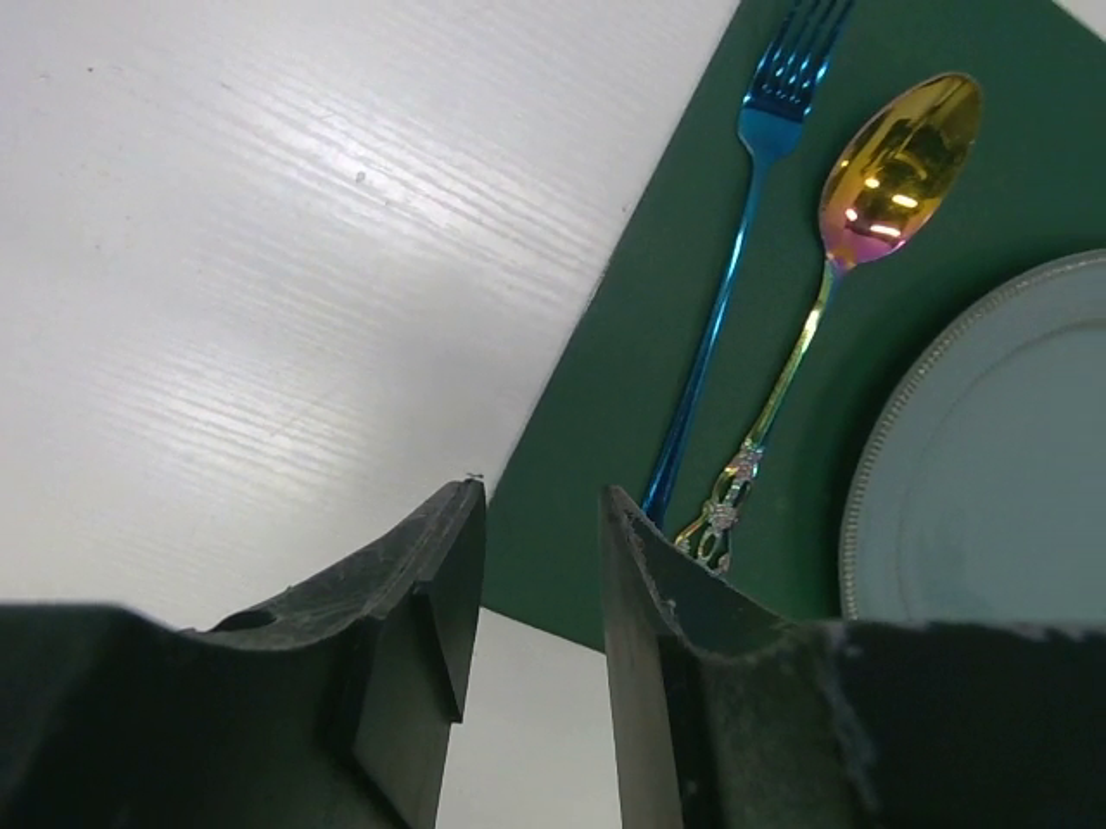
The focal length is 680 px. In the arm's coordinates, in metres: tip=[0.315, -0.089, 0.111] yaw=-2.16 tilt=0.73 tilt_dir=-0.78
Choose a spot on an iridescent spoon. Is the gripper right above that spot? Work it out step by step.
Iridescent spoon: at (889, 182)
Where the gripper would land: (503, 414)
Offset right in the picture ≈ 0.130 m
Offset up in the picture ≈ 0.083 m
Picture right, in the arm's axes = (cos(yaw), sin(yaw)) = (cos(-2.16), sin(-2.16)) = (-0.556, -0.831)
Picture up, in the arm's axes = (-sin(yaw), cos(yaw)) = (0.831, -0.556)
Move = offset right * picture right + offset up * picture up = 0.130 * (-0.556, -0.831) + 0.083 * (0.831, -0.556) = (-0.003, -0.154) m
Goal = tip + move = (0.315, -0.089) + (-0.003, -0.154) = (0.312, -0.243) m
Distance to move = sqrt((-0.003)^2 + (-0.154)^2) = 0.154 m
Lined up (within 0.02 m)? 0.154 >= 0.02, so no
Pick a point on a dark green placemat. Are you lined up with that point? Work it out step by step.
Dark green placemat: at (1023, 208)
Where the gripper would land: (503, 414)
Offset right in the picture ≈ 0.205 m
Offset up in the picture ≈ 0.079 m
Picture right, in the arm's axes = (cos(yaw), sin(yaw)) = (cos(-2.16), sin(-2.16)) = (-0.556, -0.831)
Picture up, in the arm's axes = (-sin(yaw), cos(yaw)) = (0.831, -0.556)
Move = offset right * picture right + offset up * picture up = 0.205 * (-0.556, -0.831) + 0.079 * (0.831, -0.556) = (-0.048, -0.214) m
Goal = tip + move = (0.315, -0.089) + (-0.048, -0.214) = (0.267, -0.303) m
Distance to move = sqrt((-0.048)^2 + (-0.214)^2) = 0.219 m
Lined up (within 0.02 m)? 0.219 >= 0.02, so no
